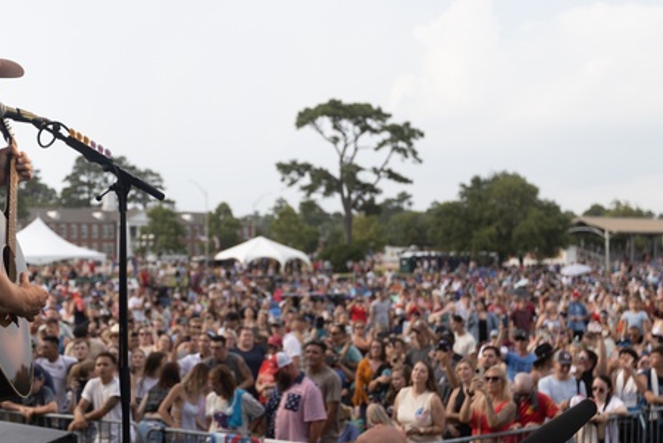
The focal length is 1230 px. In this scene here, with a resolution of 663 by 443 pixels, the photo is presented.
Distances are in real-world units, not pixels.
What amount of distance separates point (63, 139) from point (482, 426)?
6.73 m

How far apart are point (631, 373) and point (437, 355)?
251 cm

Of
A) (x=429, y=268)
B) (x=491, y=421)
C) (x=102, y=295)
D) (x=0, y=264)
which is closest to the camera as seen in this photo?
(x=0, y=264)

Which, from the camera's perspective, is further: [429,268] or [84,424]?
[429,268]

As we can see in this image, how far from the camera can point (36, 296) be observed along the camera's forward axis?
3.24m

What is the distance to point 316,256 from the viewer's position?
77.2 meters

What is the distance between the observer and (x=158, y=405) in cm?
1098

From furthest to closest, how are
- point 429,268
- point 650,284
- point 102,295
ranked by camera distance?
point 429,268 > point 650,284 > point 102,295

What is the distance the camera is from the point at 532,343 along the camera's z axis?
748 inches

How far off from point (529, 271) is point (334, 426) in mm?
65211

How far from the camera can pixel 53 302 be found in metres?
27.9

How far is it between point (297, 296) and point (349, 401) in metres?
22.0

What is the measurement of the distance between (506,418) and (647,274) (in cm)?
5377

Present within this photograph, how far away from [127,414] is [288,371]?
648 cm

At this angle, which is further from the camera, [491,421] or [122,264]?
[491,421]

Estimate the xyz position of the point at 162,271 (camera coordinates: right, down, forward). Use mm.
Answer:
(-9592, 2839, 69028)

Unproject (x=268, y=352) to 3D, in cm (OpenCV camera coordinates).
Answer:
(-80, 166, 1547)

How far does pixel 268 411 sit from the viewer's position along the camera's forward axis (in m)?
10.6

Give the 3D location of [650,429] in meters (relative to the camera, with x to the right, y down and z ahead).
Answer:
(3.01, 1.97, 11.91)

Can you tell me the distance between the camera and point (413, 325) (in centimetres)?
1527

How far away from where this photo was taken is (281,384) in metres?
10.3

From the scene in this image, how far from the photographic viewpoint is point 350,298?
3761 cm

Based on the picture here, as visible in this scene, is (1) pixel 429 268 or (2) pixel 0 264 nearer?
(2) pixel 0 264
